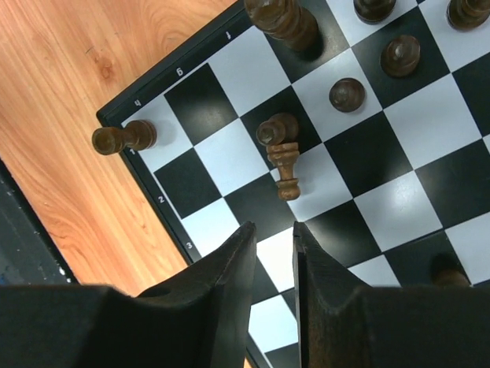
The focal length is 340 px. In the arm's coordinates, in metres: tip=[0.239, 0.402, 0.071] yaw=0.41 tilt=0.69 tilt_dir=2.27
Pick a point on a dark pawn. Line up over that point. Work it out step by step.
Dark pawn: pixel (347, 92)
Going straight down, the gripper lands at: (289, 211)
Offset right in the image ~ 0.029 m
Offset up in the image ~ 0.059 m
Image right, in the arm's axes = (cos(yaw), sin(yaw)) = (cos(0.41), sin(0.41)) = (0.917, 0.399)
Image up, in the arm's axes = (-sin(yaw), cos(yaw)) = (-0.399, 0.917)
Move = offset right * image right + offset up * image up = 0.029 * (0.917, 0.399) + 0.059 * (-0.399, 0.917) = (0.003, 0.066) m
New position = tip + move = (0.239, 0.402) + (0.003, 0.066) = (0.242, 0.468) m
Length of the move = sqrt(0.003**2 + 0.066**2) = 0.066 m
Lined up before moving (within 0.02 m)? 0.066 >= 0.02, so no
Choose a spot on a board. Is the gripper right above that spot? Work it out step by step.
Board: pixel (467, 169)
Going straight down, the gripper lands at: (289, 211)
Offset right in the image ~ 0.084 m
Offset up in the image ~ 0.026 m
Image right, in the arm's axes = (cos(yaw), sin(yaw)) = (cos(0.41), sin(0.41)) = (0.917, 0.399)
Image up, in the arm's axes = (-sin(yaw), cos(yaw)) = (-0.399, 0.917)
Move = offset right * image right + offset up * image up = 0.084 * (0.917, 0.399) + 0.026 * (-0.399, 0.917) = (0.067, 0.057) m
New position = tip + move = (0.239, 0.402) + (0.067, 0.057) = (0.306, 0.459) m
Length of the move = sqrt(0.067**2 + 0.057**2) = 0.088 m
Lined up (within 0.02 m)? 0.088 >= 0.02, so no
